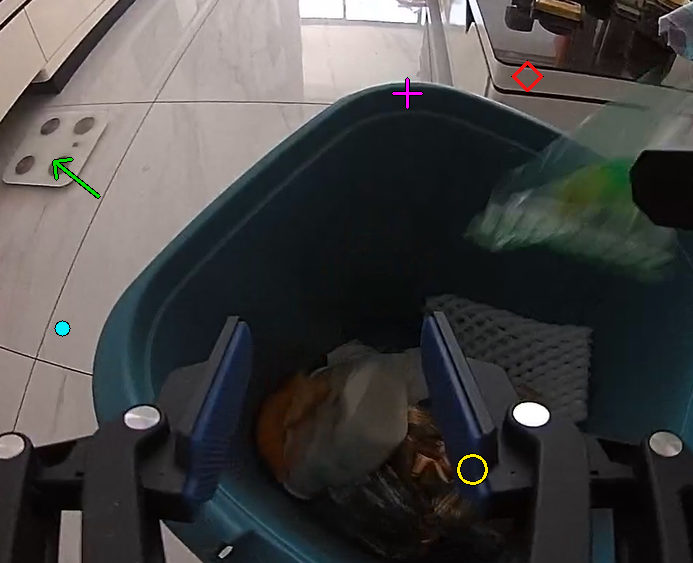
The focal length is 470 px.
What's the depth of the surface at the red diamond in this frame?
About 0.647 m.
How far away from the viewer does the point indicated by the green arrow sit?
I'd say 1.106 m.
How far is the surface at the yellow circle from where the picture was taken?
It's 0.073 m away.
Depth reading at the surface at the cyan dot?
Roughly 0.857 m.
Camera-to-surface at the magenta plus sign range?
About 0.189 m.
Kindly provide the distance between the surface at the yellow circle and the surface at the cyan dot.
It comes to 0.999 m.
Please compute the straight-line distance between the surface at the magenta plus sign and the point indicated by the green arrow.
approx 1.271 m
